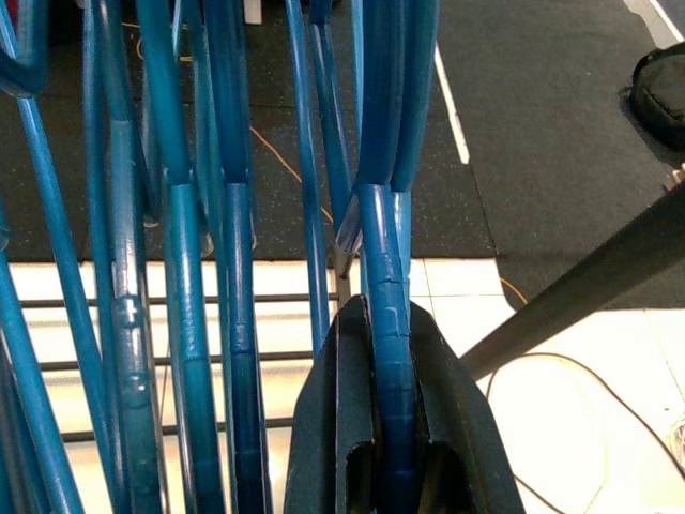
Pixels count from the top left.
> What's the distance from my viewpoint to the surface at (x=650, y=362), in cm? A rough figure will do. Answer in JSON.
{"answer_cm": 97}
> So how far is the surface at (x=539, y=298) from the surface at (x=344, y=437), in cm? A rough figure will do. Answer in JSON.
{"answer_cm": 16}
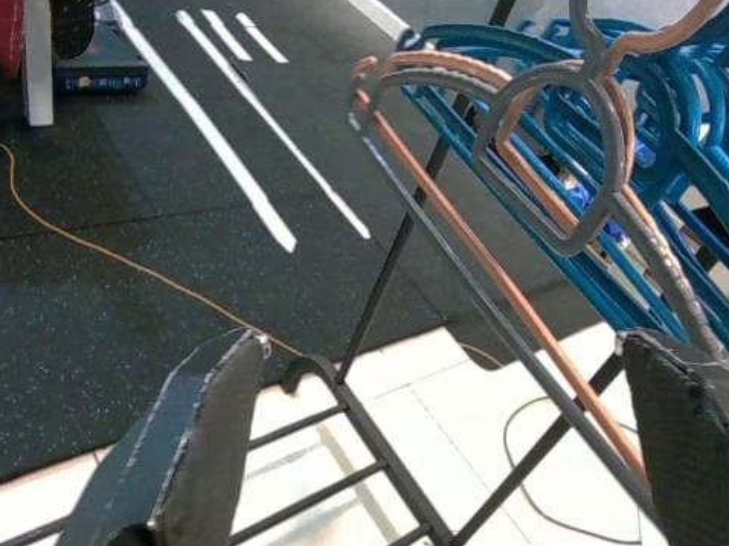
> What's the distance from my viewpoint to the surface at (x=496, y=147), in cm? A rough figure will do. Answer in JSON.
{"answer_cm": 27}
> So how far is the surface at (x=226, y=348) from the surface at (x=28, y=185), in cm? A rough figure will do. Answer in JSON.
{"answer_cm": 117}
